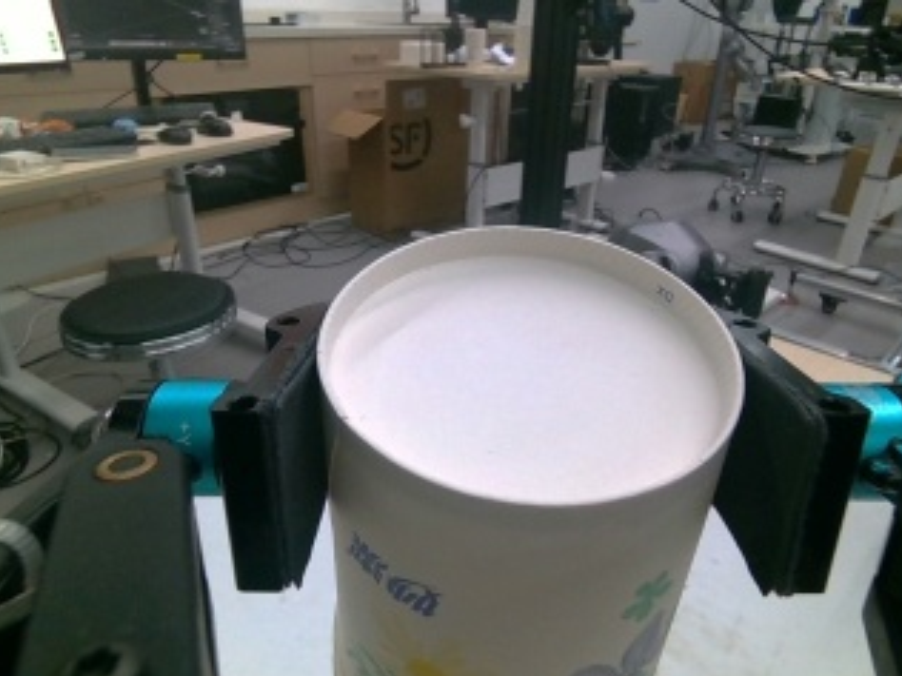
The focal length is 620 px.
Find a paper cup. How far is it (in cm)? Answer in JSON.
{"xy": [532, 377], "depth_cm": 8.8}
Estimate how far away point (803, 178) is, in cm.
388.3
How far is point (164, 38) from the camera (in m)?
1.65
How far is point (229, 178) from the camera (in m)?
2.66
